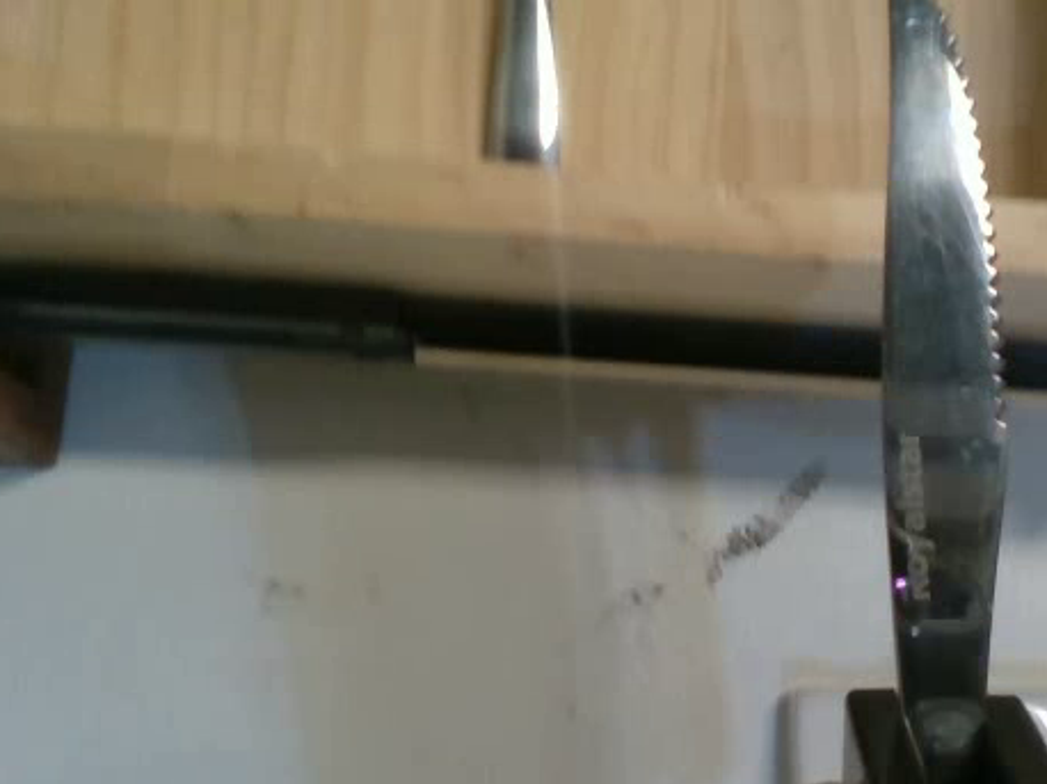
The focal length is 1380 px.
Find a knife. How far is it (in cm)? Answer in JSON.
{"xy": [942, 364], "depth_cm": 17.2}
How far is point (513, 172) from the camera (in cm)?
27.4
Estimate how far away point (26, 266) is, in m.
0.297
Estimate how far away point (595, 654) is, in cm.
37.6
